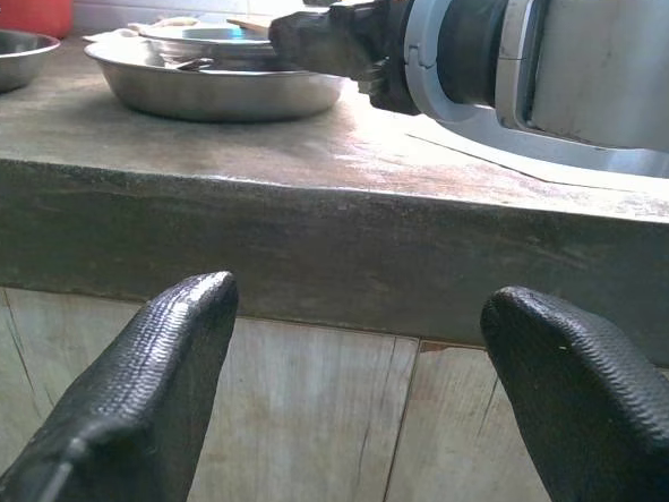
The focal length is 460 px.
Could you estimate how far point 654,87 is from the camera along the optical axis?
0.419 ft

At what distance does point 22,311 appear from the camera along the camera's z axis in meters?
0.284

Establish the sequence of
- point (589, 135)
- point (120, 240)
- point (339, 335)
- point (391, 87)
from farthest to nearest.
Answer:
1. point (339, 335)
2. point (120, 240)
3. point (391, 87)
4. point (589, 135)

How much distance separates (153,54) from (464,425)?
1.027ft

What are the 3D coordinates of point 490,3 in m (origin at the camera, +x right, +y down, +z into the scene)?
(0.054, -0.086, 0.161)

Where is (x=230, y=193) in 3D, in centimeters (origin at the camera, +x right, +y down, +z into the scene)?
(-4.8, -2.6, 20.9)

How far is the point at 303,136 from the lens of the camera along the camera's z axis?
0.900 feet

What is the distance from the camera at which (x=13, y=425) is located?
34.9 cm

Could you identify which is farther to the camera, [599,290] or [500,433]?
[500,433]

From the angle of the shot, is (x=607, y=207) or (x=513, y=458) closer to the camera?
(x=607, y=207)

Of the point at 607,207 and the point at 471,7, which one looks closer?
the point at 471,7

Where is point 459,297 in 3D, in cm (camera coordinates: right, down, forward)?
(6.1, 2.3, 22.5)

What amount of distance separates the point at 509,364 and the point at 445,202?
0.122m

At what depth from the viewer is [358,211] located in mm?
208

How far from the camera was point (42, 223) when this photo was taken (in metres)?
0.227

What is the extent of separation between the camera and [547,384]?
0.254 feet

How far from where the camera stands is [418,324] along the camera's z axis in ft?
0.775

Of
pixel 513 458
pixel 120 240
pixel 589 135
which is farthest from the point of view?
pixel 513 458

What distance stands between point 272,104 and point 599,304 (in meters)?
0.210

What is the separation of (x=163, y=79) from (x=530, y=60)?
7.76 inches

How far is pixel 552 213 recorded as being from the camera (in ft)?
0.657

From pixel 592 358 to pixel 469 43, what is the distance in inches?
5.31

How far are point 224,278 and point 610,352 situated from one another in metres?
0.070
